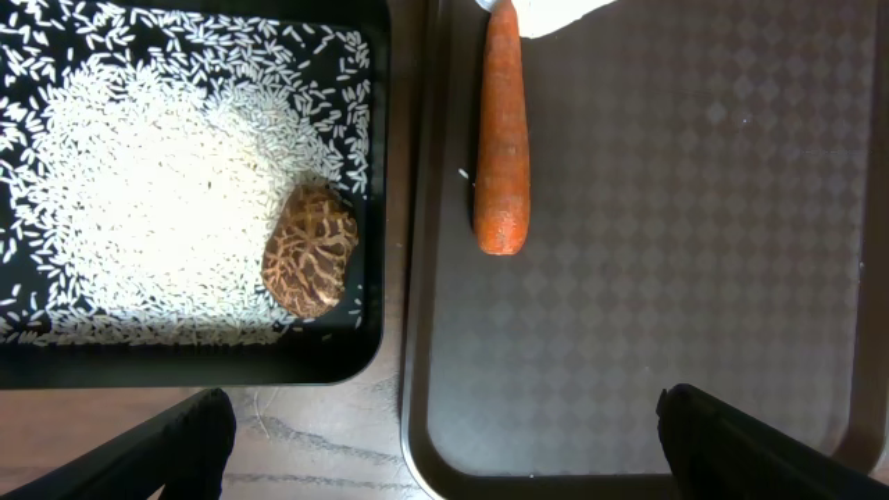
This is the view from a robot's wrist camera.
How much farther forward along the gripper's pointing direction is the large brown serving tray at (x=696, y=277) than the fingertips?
Roughly 16.4 centimetres.
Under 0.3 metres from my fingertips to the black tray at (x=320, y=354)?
Yes.
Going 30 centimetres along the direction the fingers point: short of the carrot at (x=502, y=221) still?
No.
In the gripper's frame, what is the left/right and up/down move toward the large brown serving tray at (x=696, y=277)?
Shift 14.9 centimetres right and 6.1 centimetres down.
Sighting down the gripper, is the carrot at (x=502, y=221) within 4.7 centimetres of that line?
Yes.
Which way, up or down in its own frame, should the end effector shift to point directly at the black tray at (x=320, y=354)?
You'd move down.
